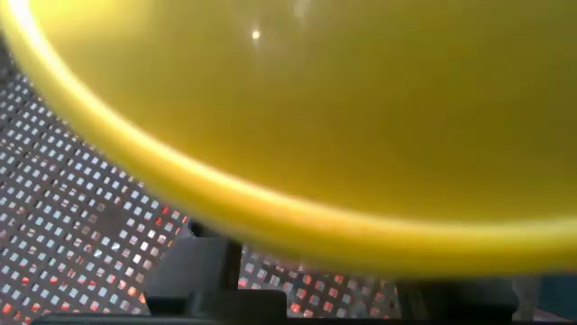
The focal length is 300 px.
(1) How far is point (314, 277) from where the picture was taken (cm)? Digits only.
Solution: 24.9
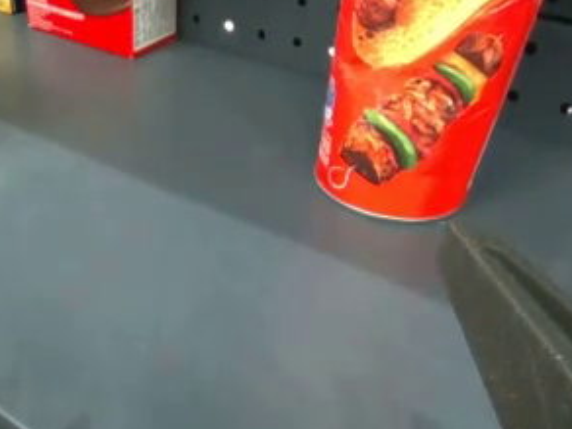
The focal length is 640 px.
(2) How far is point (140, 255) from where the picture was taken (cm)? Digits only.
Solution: 27.8
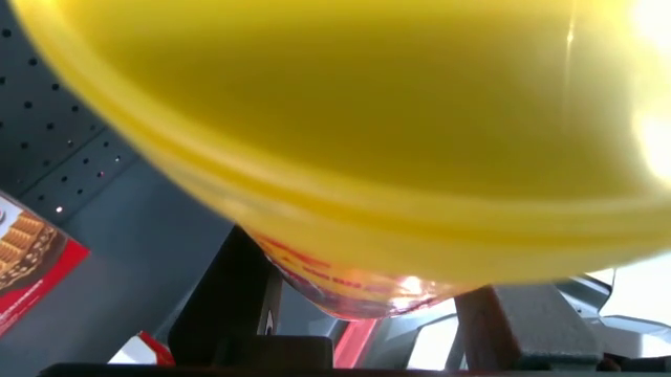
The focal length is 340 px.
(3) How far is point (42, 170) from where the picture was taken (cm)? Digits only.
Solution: 30.7
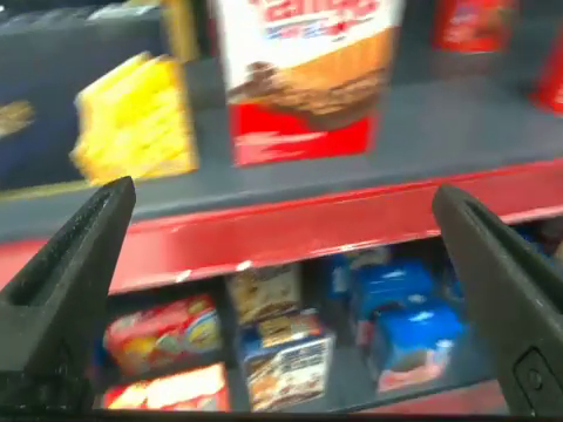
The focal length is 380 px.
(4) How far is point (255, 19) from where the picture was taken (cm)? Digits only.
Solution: 21.8
